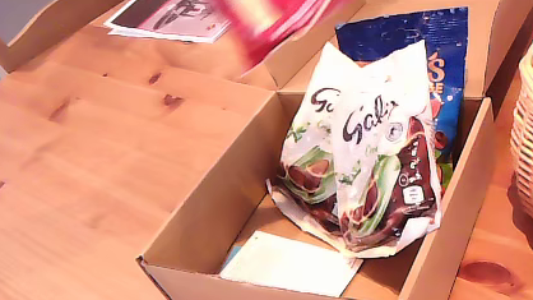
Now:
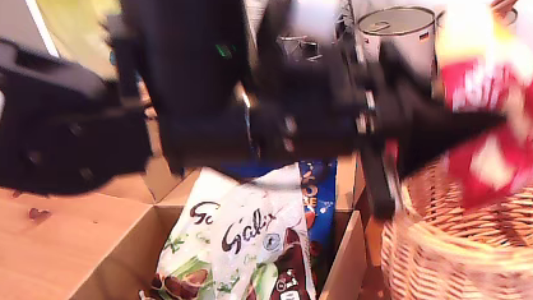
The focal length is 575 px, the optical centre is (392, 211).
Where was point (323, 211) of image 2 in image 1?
[450, 98]
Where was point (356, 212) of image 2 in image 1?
[487, 99]
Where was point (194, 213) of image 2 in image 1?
[315, 100]
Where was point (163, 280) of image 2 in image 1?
[287, 169]
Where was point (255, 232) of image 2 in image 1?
[377, 121]
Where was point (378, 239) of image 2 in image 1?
[509, 125]
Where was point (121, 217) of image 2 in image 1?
[247, 104]
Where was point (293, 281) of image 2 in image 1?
[417, 175]
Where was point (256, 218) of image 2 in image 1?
[378, 106]
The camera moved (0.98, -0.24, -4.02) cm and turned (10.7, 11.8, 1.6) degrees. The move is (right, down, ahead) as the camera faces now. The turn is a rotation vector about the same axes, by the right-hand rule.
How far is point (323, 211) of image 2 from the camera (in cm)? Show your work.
Same point in image 1: (450, 98)
Lens distortion: small
With the camera's turn undone = (450, 98) rotated by (-10.7, -11.8, -1.6) degrees = (329, 207)
Disparity in x = 329 - 323 = 6 px, too small to triangulate
Estimated depth ≈ 48.2 cm
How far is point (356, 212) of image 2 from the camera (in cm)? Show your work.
Same point in image 1: (487, 99)
Lens distortion: small
With the camera's turn undone = (487, 99) rotated by (-10.7, -11.8, -1.6) degrees = (365, 208)
Disparity in x = 365 - 356 = 9 px, too small to triangulate
Estimated depth ≈ 49.6 cm
